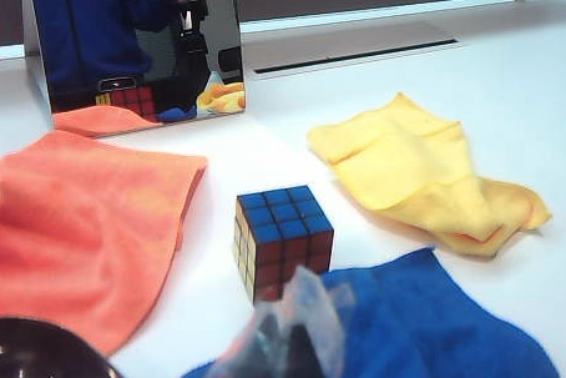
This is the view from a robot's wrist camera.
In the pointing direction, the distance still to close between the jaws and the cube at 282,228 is 23.7 centimeters.
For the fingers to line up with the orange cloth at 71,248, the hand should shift 18.3 centimeters to the left.
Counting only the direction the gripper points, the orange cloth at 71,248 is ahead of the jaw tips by 24.3 centimeters.
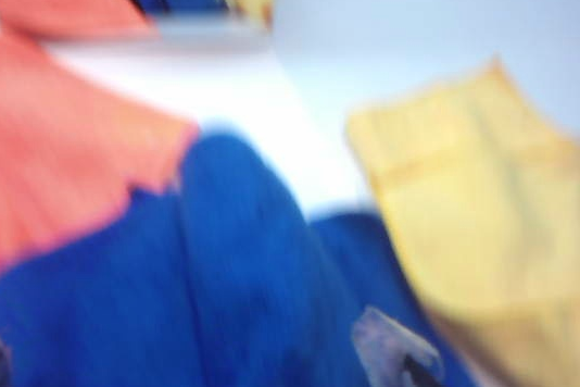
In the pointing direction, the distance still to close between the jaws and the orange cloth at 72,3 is 28.4 centimeters.
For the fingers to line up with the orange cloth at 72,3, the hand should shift 10.9 centimeters to the left.
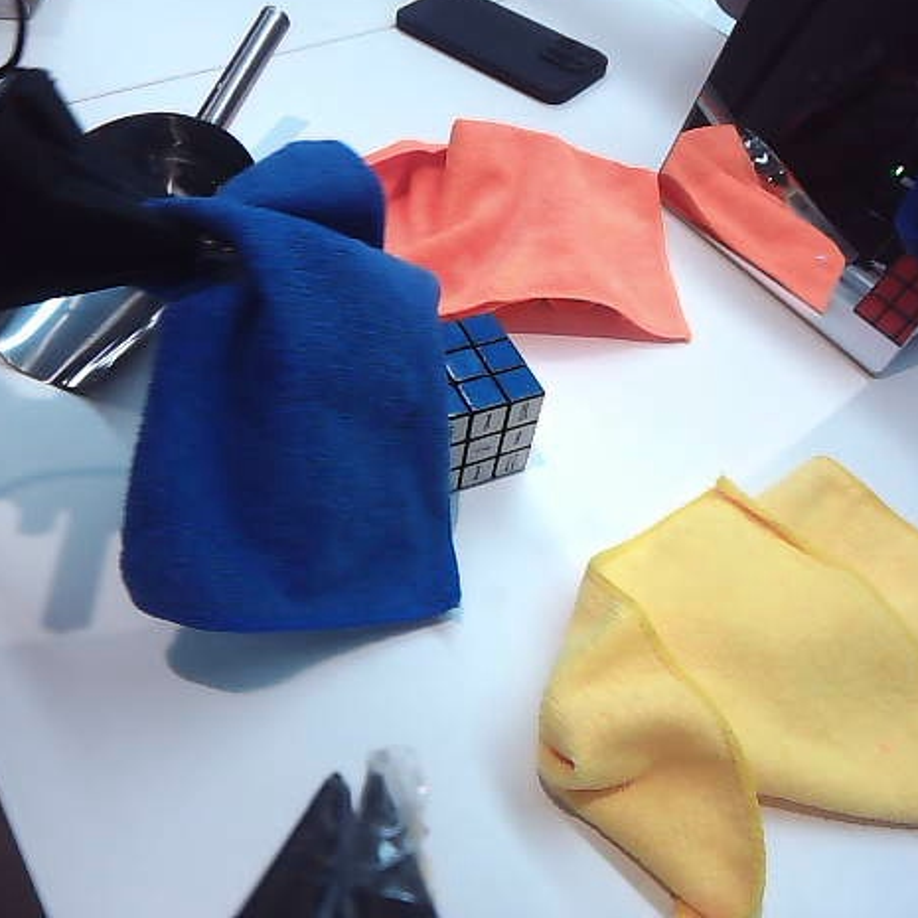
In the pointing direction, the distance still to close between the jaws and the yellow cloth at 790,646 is 21.1 centimeters.
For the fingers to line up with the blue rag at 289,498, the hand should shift 5.1 centimeters to the left.
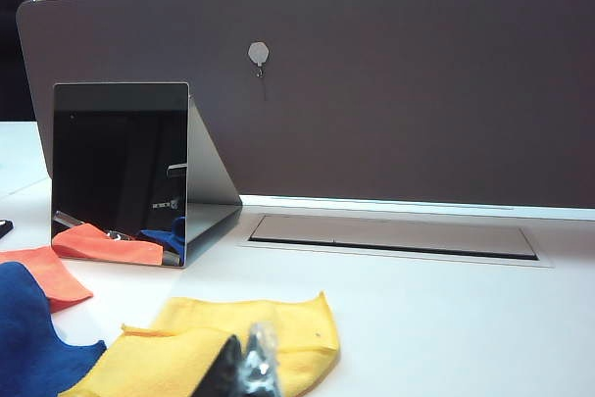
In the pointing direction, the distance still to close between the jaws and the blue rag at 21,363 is 15.9 centimeters.
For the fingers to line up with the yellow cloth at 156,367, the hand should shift 9.6 centimeters to the left.
